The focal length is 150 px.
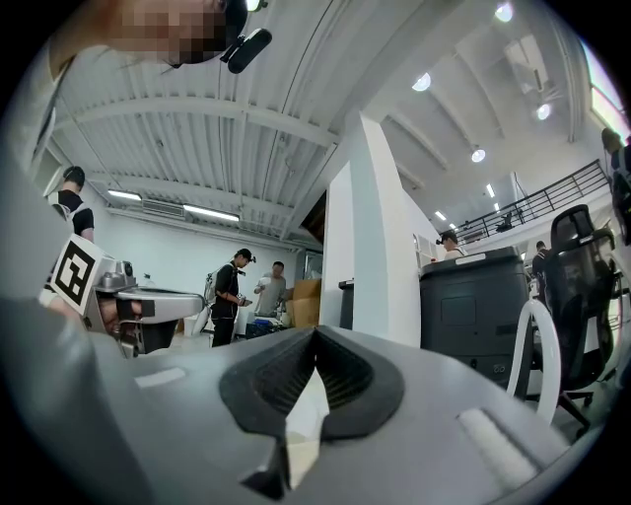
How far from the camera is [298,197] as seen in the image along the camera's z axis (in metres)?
2.624

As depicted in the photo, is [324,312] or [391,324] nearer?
[391,324]

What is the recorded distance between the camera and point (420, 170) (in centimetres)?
522.3

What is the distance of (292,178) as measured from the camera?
2.240m

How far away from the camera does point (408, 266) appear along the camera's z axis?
2.024 feet

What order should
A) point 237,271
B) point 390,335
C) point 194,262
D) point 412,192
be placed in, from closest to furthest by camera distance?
point 390,335 → point 237,271 → point 194,262 → point 412,192

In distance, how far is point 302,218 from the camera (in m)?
2.913

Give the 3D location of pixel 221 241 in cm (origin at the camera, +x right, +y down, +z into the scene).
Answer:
(-260.2, -27.6, 374.4)

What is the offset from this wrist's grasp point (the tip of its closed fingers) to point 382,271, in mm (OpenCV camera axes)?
(282, 32, 469)

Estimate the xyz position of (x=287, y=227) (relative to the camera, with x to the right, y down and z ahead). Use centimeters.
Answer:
(-61.9, -53.5, 329.4)

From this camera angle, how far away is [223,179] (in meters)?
2.251

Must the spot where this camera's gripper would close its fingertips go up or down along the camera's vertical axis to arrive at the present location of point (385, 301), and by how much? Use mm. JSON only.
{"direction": "down", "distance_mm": 141}

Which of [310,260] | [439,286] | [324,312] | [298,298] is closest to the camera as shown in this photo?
[439,286]

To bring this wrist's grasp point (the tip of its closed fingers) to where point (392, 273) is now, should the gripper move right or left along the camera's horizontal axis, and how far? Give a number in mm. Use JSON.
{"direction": "right", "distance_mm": 322}

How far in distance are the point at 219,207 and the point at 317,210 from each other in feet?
7.658

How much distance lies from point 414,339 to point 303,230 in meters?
3.105

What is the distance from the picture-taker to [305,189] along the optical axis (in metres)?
2.225

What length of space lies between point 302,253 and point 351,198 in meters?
1.338

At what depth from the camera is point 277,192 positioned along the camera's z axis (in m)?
2.579

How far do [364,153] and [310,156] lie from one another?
4.110 feet

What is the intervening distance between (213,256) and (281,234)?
1986 millimetres

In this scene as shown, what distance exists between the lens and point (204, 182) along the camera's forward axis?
7.538 feet

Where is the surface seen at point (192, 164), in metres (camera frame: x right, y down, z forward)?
(-2.024, -1.442, 1.844)

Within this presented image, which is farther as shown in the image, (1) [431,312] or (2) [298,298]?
(2) [298,298]

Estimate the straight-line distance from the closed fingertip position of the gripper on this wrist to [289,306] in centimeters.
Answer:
173.7

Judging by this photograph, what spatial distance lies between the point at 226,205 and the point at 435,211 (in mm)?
8258

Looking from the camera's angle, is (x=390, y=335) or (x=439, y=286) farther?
(x=439, y=286)
